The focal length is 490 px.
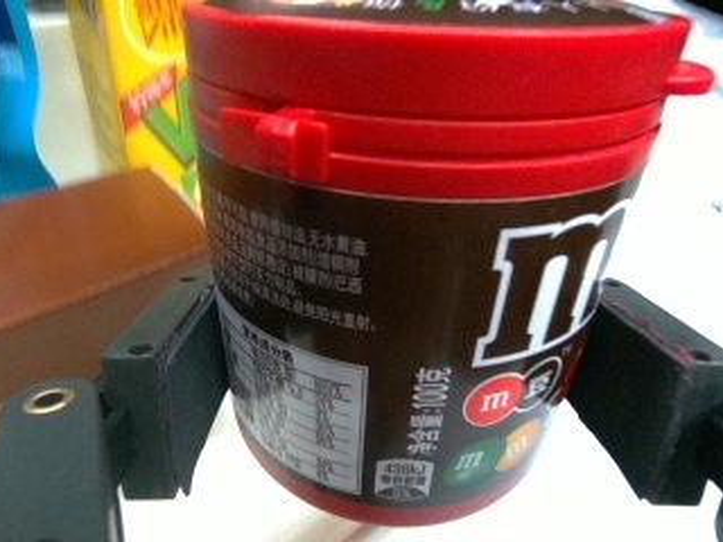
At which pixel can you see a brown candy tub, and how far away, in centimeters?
(430, 306), 5.6 centimeters

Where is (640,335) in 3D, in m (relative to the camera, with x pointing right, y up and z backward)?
(0.042, -0.010, -0.075)

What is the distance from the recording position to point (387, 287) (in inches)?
2.16

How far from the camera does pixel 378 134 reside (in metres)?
0.046

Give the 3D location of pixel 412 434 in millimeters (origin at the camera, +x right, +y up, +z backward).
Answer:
(7, -22, -66)

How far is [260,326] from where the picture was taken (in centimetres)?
6.5

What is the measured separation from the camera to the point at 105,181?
0.149m

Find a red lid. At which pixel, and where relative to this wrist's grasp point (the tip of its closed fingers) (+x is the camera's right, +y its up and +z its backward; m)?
(437, 86), offset (0.001, 0.024, 0.070)

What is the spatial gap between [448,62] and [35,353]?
120 mm

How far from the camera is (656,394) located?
72 mm

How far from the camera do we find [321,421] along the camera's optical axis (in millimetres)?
68

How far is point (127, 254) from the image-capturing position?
12.9 centimetres

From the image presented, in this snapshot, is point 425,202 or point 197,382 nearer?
point 425,202

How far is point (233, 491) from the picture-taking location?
0.140 m

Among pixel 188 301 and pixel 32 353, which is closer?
pixel 188 301

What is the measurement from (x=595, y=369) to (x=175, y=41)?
170mm

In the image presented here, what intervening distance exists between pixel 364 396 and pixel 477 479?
0.081 ft

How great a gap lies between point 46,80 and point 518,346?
0.212 m

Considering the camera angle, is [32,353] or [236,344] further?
[32,353]
